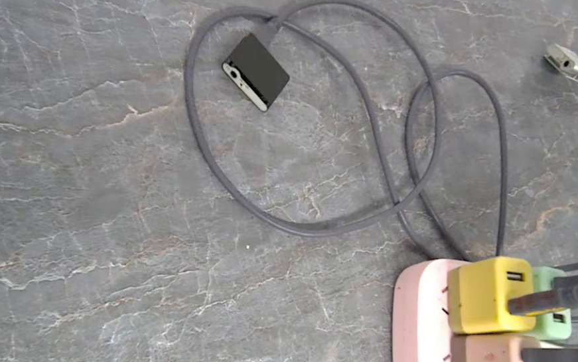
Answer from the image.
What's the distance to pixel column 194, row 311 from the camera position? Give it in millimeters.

256 mm

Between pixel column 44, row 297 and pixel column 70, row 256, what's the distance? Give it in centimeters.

2.5 cm

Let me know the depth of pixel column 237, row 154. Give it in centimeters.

30.0 cm

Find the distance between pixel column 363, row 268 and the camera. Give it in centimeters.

31.7 cm

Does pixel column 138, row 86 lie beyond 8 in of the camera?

Yep

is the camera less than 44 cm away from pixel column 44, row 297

Yep

